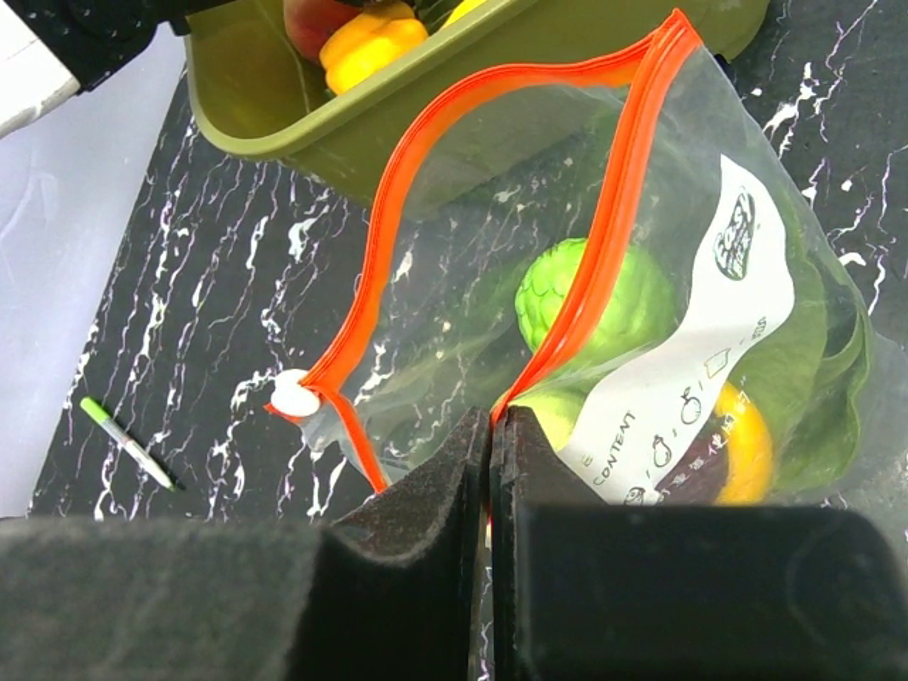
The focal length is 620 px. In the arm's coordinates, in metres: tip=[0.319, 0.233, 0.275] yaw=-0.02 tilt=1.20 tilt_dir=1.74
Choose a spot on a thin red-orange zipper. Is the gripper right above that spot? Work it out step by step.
Thin red-orange zipper: at (609, 241)
Where the gripper would land: (691, 477)
Gap right in the image ≈ 0.031 m (as if seen from straight overhead; perspective puts the point's pixel left of the landing spot)
Gap up in the image ≈ 0.039 m
Image right, in the arm's axes = (cos(yaw), sin(yaw)) = (cos(-0.02), sin(-0.02)) = (1.000, -0.020)
Image up, in the arm's axes = (-sin(yaw), cos(yaw)) = (0.020, 1.000)
Move = gap right * image right + gap up * image up = 0.031 * (1.000, -0.020) + 0.039 * (0.020, 1.000) = (0.032, 0.038) m
Target = tip + move = (0.319, 0.233) + (0.032, 0.038) = (0.351, 0.271) m
Distance to move = sqrt(0.032^2 + 0.038^2) = 0.050 m
Lined up (within 0.02 m)? 0.050 >= 0.02, so no
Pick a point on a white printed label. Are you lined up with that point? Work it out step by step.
White printed label: at (700, 342)
Where the gripper would land: (691, 477)
Gap right in the image ≈ 0.045 m
Gap up in the image ≈ 0.022 m
Image right, in the arm's axes = (cos(yaw), sin(yaw)) = (cos(-0.02), sin(-0.02)) = (1.000, -0.020)
Image up, in the arm's axes = (-sin(yaw), cos(yaw)) = (0.020, 1.000)
Move = gap right * image right + gap up * image up = 0.045 * (1.000, -0.020) + 0.022 * (0.020, 1.000) = (0.045, 0.021) m
Target = tip + move = (0.319, 0.233) + (0.045, 0.021) = (0.364, 0.254) m
Distance to move = sqrt(0.045^2 + 0.021^2) = 0.050 m
Lined up (within 0.02 m)? 0.050 >= 0.02, so no
